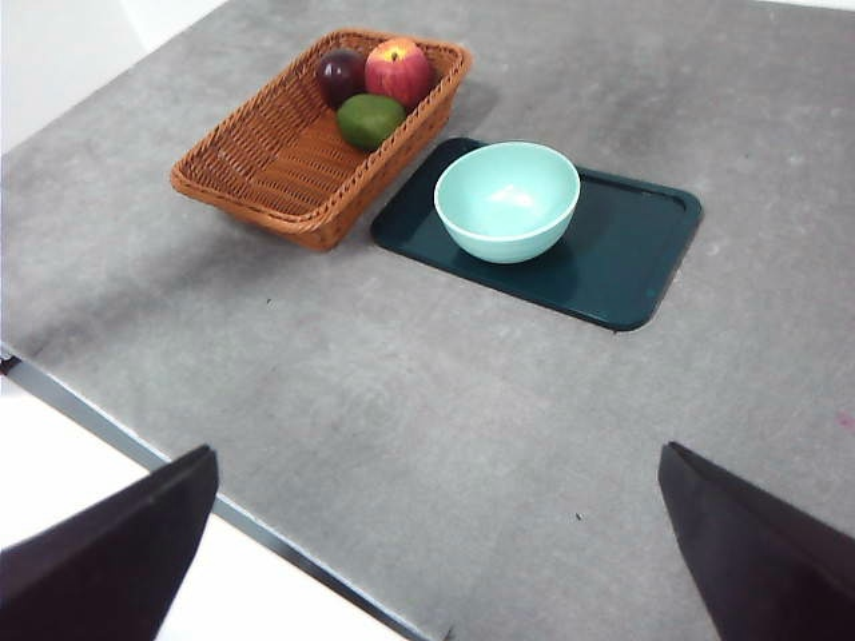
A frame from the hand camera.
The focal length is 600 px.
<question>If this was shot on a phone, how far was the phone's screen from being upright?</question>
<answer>about 52°</answer>
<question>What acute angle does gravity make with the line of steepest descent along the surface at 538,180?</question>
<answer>about 31°</answer>
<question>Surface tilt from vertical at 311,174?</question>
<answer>about 89°</answer>
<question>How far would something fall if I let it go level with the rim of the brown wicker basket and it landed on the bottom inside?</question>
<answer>about 2.1 inches</answer>
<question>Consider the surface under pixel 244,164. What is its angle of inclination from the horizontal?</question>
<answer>about 72°</answer>
